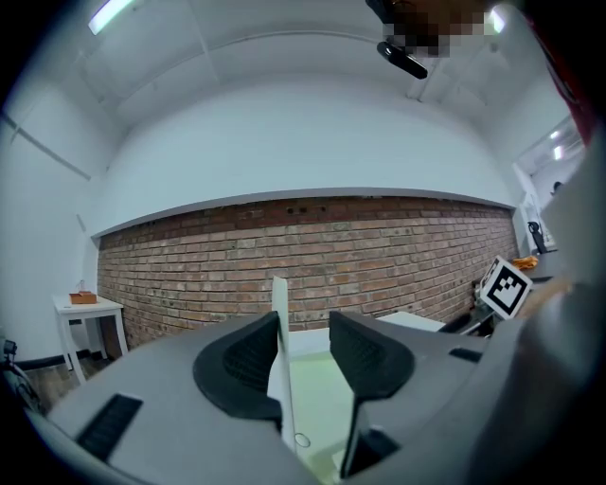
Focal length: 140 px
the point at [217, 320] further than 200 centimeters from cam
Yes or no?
No
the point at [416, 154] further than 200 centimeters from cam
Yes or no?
No
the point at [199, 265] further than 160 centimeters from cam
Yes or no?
No
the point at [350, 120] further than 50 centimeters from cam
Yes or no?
Yes
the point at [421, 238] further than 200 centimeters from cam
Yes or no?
No
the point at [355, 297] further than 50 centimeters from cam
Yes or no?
Yes
